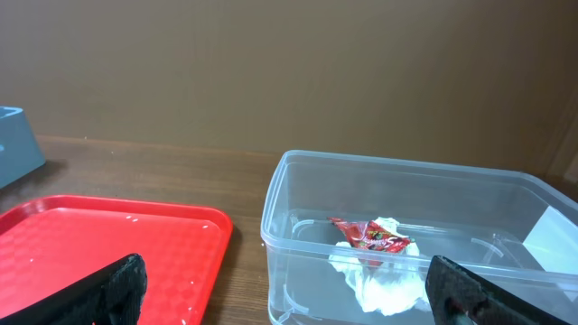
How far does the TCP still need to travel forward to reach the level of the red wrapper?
about 19.9 cm
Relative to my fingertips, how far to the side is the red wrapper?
right by 9.2 cm
